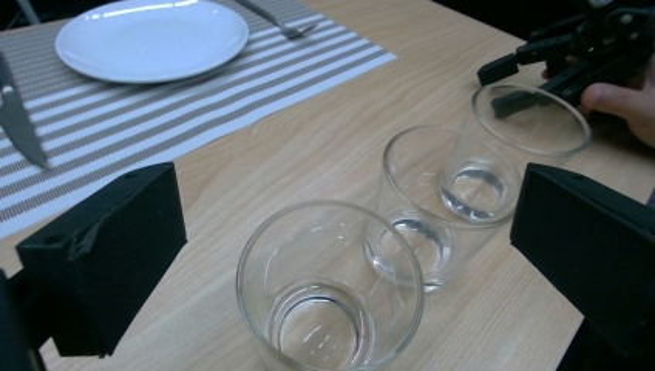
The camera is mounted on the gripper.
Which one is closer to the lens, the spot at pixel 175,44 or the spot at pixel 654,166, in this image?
Looks like the spot at pixel 654,166.
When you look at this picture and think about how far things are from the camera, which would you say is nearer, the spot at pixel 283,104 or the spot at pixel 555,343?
the spot at pixel 555,343
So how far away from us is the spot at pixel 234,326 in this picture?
Estimated at 7.7 inches.
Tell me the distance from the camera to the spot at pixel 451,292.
About 8.7 inches.
